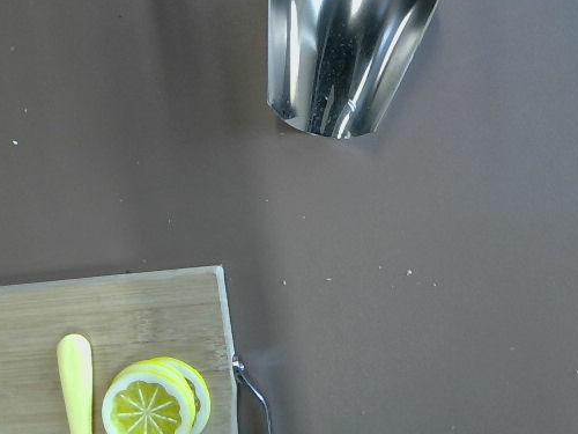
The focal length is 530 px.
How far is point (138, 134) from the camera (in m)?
0.356
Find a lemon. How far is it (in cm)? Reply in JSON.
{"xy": [148, 399], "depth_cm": 33.6}
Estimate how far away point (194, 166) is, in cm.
35.3
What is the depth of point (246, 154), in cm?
34.9
